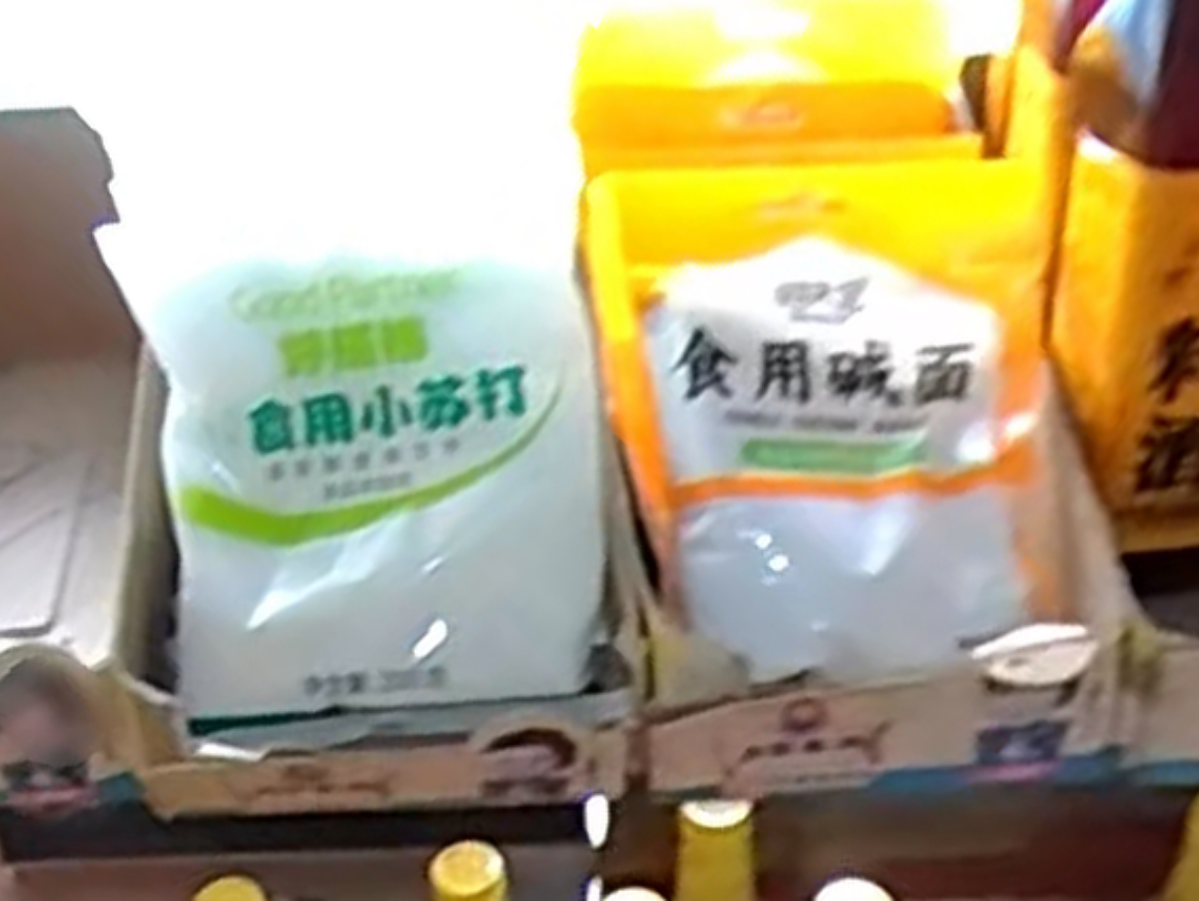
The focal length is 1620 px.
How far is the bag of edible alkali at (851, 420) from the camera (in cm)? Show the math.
Opposite edges: (820, 165), (820, 672)
True size ≈ 15.2 cm
Size in the image = 672 − 165 = 507 px
Distance from the camera = focal length × true size ÷ size in the image = 1620 × 15.2 ÷ 507 = 48.6 cm
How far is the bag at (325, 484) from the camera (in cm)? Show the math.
Opposite edges: (164, 481), (602, 481)
True size ≈ 13.0 cm
Size in the image = 602 − 164 = 438 px
Distance from the camera = focal length × true size ÷ size in the image = 1620 × 13.0 ÷ 438 = 48.1 cm
